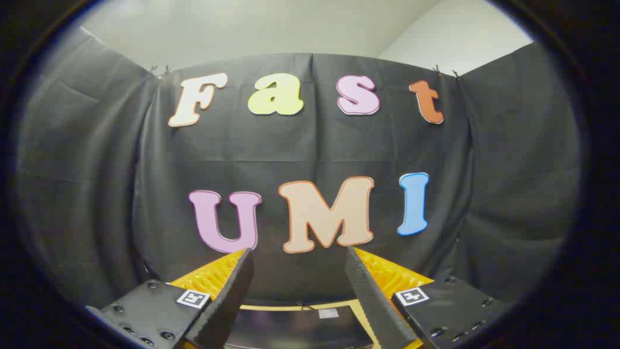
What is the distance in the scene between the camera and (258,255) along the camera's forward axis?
0.659 meters

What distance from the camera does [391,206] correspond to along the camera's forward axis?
738mm

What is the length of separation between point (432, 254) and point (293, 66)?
127.7cm

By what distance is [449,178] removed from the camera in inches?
31.05

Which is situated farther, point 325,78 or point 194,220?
point 325,78

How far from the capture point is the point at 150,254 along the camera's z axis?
0.596m

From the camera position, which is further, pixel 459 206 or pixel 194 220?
pixel 459 206

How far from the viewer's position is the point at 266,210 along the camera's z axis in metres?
0.682

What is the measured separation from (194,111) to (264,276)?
87.9 cm

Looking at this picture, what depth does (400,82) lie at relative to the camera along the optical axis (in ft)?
2.745

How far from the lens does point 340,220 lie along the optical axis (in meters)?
0.702

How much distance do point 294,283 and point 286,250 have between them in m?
0.178

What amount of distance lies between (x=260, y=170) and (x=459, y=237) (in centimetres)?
112.4

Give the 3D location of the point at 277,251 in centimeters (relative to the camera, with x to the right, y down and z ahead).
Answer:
(-11.9, 33.3, 66.9)

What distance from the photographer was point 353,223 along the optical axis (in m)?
0.708

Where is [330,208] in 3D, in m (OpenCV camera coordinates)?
(0.076, 0.144, 0.704)

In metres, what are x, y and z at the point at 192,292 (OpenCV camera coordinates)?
(-0.054, 0.064, 0.061)

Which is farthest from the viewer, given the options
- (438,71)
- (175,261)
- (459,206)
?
(438,71)

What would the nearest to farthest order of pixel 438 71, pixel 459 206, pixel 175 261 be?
pixel 175 261, pixel 459 206, pixel 438 71

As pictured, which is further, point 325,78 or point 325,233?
point 325,78

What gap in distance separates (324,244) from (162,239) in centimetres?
70.5

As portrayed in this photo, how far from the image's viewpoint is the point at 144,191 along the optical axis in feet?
2.090

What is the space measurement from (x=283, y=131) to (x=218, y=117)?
30.3cm
